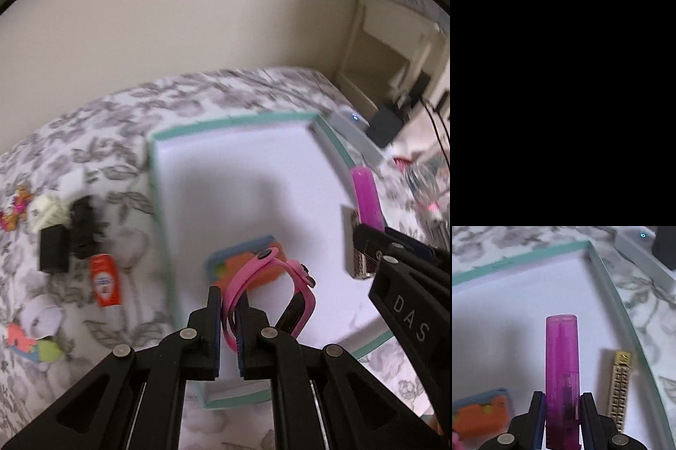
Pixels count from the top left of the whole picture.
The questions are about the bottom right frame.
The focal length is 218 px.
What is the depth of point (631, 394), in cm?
19.5
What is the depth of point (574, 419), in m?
0.112
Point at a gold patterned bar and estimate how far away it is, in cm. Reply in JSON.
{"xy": [620, 385], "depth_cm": 18.1}
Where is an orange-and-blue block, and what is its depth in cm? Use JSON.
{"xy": [478, 412], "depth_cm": 18.1}
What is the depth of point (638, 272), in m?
0.263
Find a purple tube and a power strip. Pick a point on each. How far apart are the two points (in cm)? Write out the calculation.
Purple tube: at (561, 360), depth ~ 12.2 cm
Power strip: at (644, 258), depth ~ 24.7 cm
Gap across the image ~ 15.7 cm
Depth gap = 24.7 - 12.2 = 12.5 cm
Distance = sqrt(gap across the image**2 + depth gap**2) = sqrt(15.7**2 + 12.5**2) = 20.1 cm
